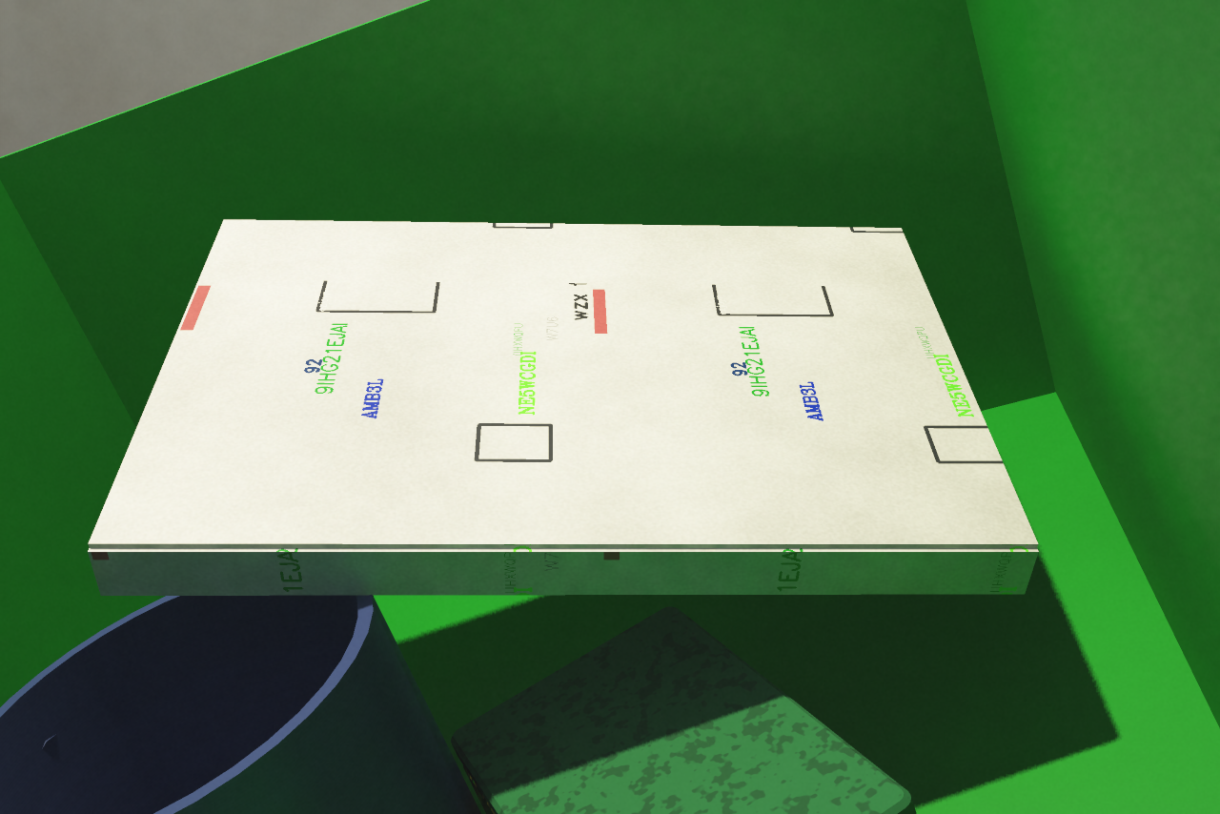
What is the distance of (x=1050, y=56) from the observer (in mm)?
229

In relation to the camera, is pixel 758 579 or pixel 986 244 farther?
pixel 986 244

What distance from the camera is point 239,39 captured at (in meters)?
2.73

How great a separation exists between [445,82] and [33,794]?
0.21m

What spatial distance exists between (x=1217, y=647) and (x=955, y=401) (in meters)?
0.07

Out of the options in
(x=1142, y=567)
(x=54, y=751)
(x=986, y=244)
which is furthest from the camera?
(x=986, y=244)

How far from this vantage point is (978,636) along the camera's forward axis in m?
0.29

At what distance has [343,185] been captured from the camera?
14.99 inches

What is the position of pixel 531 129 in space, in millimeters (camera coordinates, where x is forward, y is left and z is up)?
(367, 23, 80)

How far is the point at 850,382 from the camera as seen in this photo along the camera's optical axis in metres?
0.28

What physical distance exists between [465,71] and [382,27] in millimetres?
26

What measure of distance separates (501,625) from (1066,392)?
0.17m

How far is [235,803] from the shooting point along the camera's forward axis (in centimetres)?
20.2

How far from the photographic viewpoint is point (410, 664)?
371mm

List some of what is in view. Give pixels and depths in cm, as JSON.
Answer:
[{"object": "book", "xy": [560, 419], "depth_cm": 26.6}]

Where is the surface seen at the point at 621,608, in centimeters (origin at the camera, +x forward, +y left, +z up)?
(35.9, -0.3, -5.7)

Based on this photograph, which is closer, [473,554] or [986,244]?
[473,554]

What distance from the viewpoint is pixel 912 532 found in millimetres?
242
